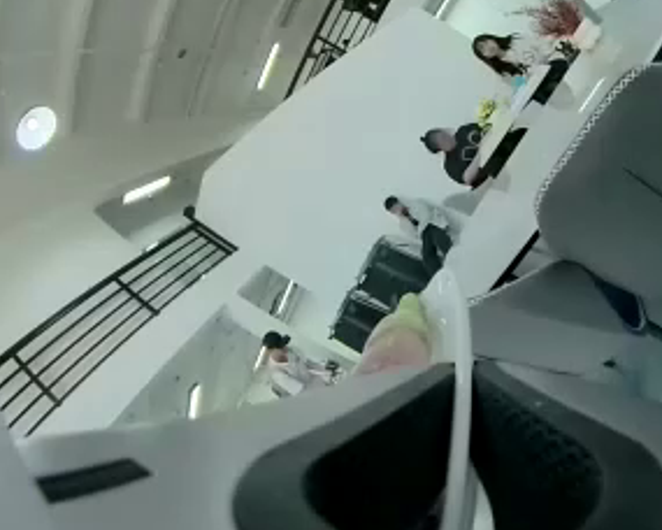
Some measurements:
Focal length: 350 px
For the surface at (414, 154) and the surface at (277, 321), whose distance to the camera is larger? surface at (277, 321)
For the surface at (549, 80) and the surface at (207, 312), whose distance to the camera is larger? surface at (207, 312)
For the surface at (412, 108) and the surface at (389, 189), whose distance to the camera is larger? surface at (389, 189)
